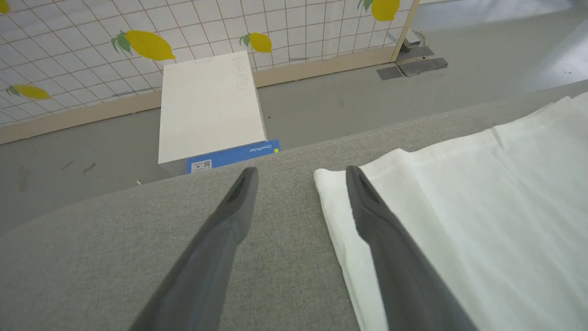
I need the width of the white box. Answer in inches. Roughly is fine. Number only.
9
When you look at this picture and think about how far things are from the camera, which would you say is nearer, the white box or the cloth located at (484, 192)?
cloth
